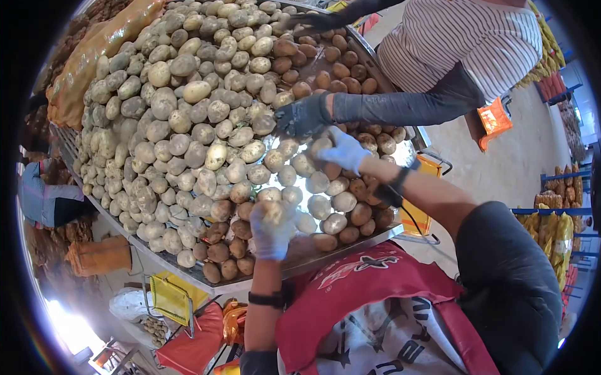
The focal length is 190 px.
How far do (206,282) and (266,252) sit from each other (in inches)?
10.54

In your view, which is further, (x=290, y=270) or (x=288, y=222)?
(x=290, y=270)

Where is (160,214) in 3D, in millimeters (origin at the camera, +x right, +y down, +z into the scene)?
(-396, 74, 439)

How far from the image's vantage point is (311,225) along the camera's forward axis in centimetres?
48.1

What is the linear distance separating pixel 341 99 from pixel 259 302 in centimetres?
42.9

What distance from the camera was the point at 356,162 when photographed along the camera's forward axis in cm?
37.1

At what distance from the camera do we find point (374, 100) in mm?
327

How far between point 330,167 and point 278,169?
0.137m

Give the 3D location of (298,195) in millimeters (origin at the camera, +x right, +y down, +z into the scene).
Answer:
(-6, 19, 479)

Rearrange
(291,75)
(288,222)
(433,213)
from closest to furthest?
1. (433,213)
2. (288,222)
3. (291,75)

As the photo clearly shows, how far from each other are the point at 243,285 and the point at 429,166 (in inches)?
28.39

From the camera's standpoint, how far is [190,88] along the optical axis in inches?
14.92

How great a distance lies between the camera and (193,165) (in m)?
0.420

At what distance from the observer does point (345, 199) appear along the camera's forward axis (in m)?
0.474

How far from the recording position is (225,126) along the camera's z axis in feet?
1.437

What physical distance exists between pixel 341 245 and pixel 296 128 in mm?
319

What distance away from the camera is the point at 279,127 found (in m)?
0.439

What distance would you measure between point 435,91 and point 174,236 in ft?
2.281

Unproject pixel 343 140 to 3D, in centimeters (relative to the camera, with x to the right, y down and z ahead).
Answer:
(8.9, -9.9, 39.3)

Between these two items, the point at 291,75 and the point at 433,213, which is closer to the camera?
the point at 433,213

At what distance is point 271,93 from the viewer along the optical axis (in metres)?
0.468

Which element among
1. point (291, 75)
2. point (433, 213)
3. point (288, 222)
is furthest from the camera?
point (291, 75)
